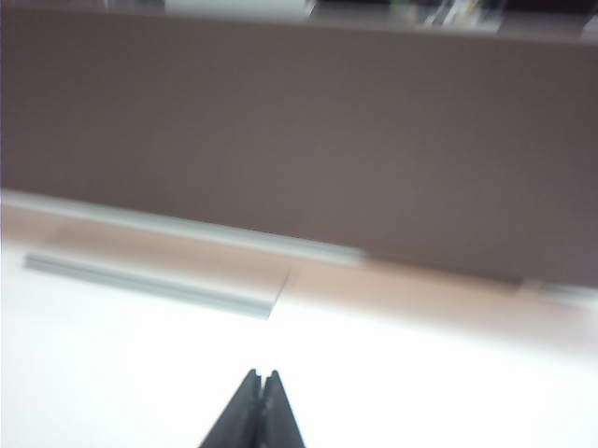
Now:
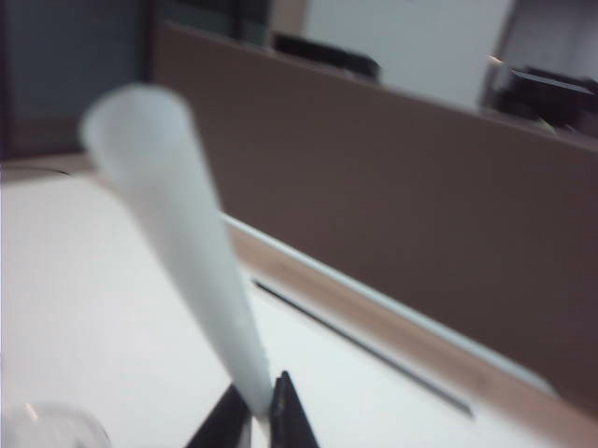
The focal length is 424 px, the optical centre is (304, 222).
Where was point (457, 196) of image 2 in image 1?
[190, 94]
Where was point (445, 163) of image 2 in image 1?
[161, 59]
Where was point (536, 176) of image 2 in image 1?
[250, 46]
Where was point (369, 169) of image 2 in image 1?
[93, 90]
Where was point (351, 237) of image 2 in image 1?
[120, 173]
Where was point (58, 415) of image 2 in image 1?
out of view
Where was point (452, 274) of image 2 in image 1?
[228, 180]
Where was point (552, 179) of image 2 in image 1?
[266, 44]
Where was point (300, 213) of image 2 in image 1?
[56, 164]
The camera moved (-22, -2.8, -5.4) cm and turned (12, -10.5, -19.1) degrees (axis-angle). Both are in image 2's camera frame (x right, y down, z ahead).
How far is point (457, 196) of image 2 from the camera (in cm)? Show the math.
In image 1: (190, 94)
Lens distortion: small
Corrected for the turn = (190, 94) rotated by (-12, 10.5, 19.1) degrees = (303, 171)
Parallax in x = 303 - 457 = -154 px
Pixels from centre = 303 - 304 = -1 px
Depth = (focal length * move right - pixels from centre * move ahead) / parallax = (424 * (-22) - (-1) * (-5.4)) / (-154) = (-9328 - 5.4) / (-154) = -9333.4 / (-154) = 60.6 cm
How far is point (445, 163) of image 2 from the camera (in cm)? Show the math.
In image 1: (161, 59)
Lens distortion: small
Corrected for the turn = (161, 59) rotated by (-12, 10.5, 19.1) degrees = (289, 135)
Parallax in x = 289 - 445 = -156 px
Pixels from centre = 289 - 304 = -15 px
Depth = (focal length * move right - pixels from centre * move ahead) / parallax = (424 * (-22) - (-15) * (-5.4)) / (-156) = (-9328 - 81) / (-156) = -9409 / (-156) = 60.3 cm
